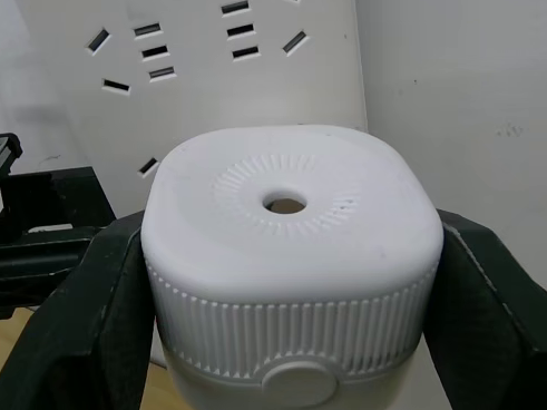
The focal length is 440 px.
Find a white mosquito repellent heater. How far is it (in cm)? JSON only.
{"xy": [292, 238], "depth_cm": 7.2}
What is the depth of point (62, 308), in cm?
6.3
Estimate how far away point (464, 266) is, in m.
0.071
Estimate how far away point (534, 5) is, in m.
0.123
